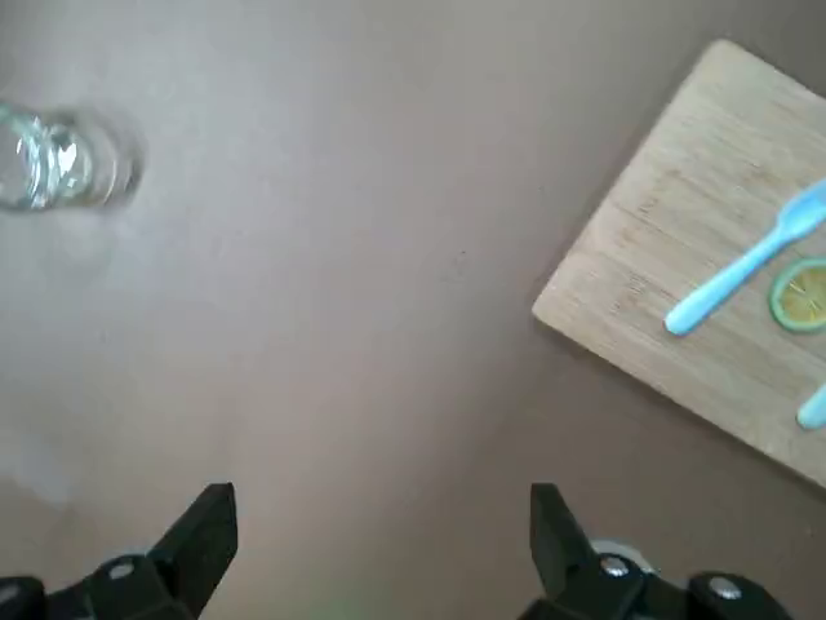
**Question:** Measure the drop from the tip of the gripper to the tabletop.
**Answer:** roughly 29.0 cm

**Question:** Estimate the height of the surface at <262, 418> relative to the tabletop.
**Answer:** roughly 0.0 cm

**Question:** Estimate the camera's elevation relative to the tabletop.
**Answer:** roughly 42.3 cm

